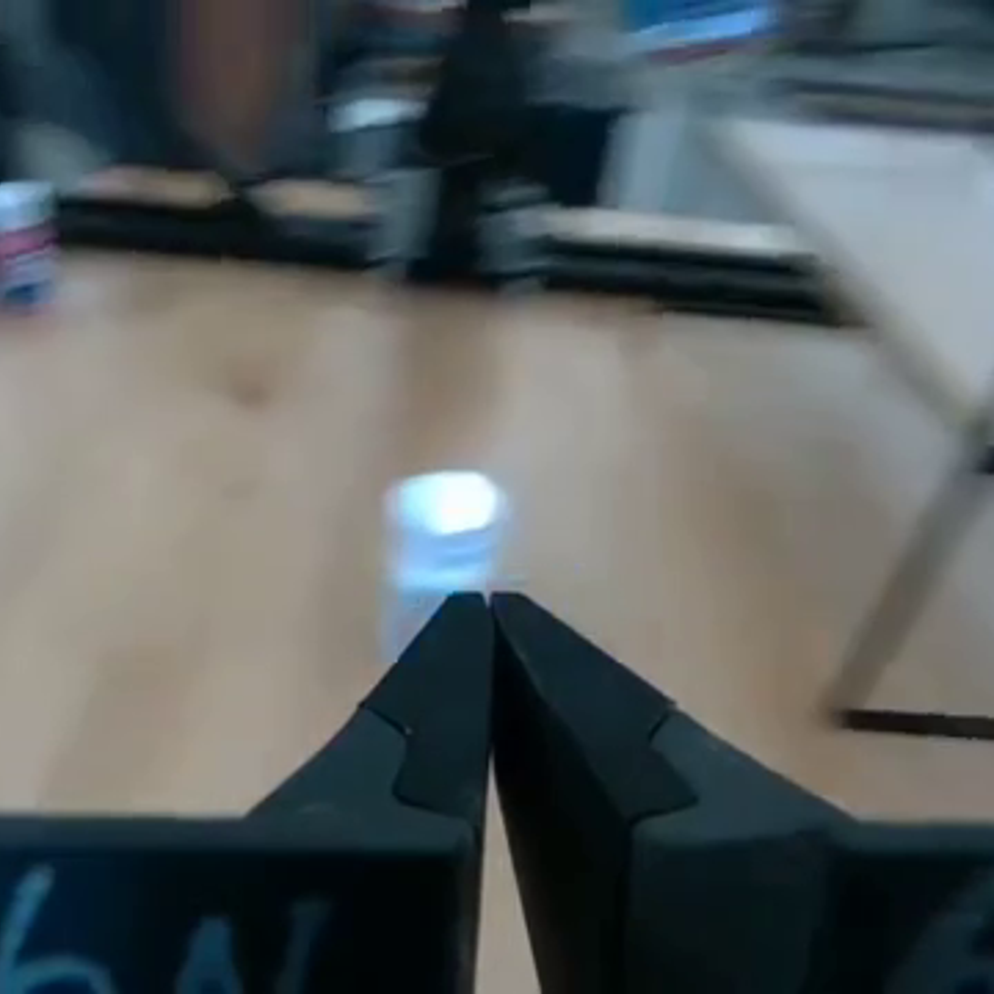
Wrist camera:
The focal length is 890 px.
Distance from the fingertips to the white bottle at pixel (443,506): 0.247 m.
